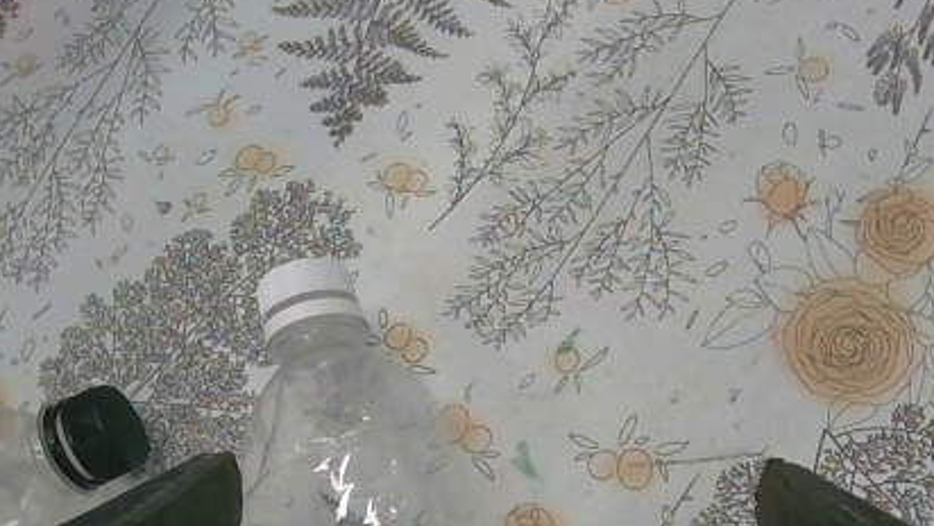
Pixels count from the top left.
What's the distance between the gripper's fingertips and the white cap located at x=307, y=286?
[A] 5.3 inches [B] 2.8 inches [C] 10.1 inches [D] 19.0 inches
[A]
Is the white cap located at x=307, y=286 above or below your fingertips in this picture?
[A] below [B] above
[B]
